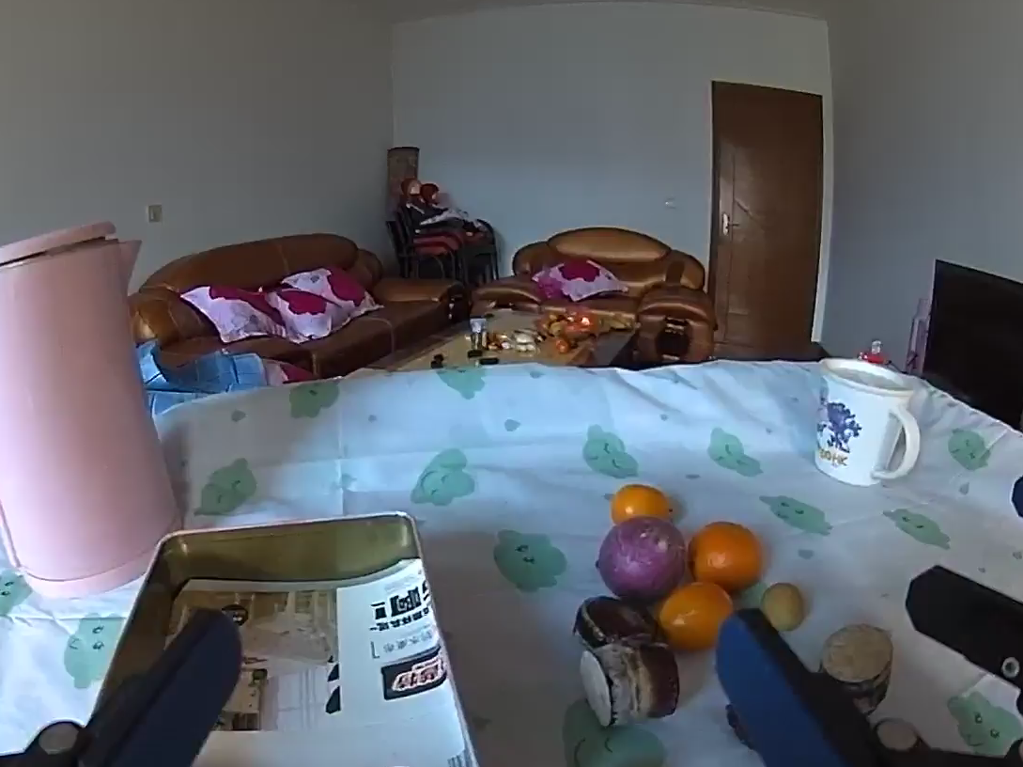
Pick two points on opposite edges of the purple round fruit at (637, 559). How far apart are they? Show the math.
Physical span ~ 4.9 cm
Opposite edges: (597, 559), (686, 559)
Apparent span = 686 - 597 = 89 px
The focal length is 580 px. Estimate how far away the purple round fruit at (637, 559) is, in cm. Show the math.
Distance = focal length * physical span / apparent span = 580 * 4.9 / 89 = 31.9 cm
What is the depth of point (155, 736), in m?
0.070
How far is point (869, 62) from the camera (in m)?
2.338
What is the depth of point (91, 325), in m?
0.286
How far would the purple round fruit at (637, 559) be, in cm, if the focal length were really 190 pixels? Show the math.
Distance = focal length * physical span / apparent span = 190 * 4.9 / 89 = 10.5 cm
